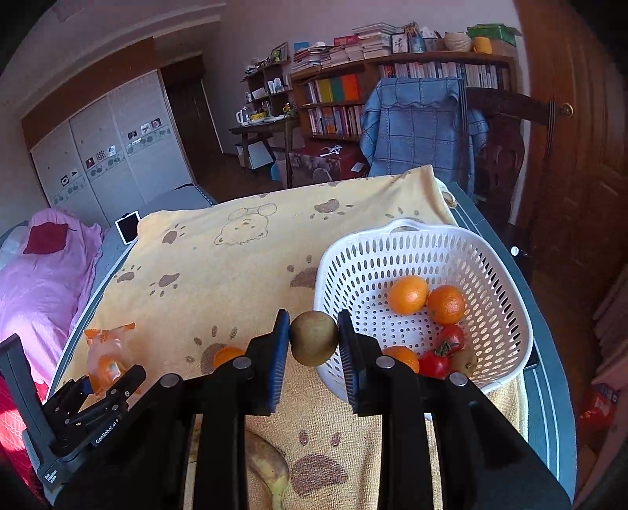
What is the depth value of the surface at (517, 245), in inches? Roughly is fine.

24 inches

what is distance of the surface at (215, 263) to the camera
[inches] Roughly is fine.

14 inches

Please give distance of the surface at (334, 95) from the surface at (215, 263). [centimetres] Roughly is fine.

164 centimetres

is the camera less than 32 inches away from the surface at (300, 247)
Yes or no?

yes

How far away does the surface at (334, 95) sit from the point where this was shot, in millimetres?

1458 millimetres

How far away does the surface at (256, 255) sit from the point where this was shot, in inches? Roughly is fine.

14 inches

